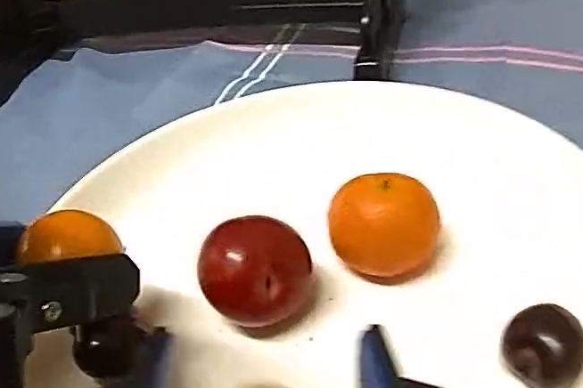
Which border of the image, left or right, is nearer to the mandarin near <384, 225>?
Right
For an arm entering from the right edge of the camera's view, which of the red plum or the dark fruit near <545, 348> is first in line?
The dark fruit
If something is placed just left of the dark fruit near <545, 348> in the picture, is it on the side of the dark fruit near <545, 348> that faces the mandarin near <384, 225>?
Yes
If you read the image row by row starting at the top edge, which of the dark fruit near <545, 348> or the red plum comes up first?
The red plum
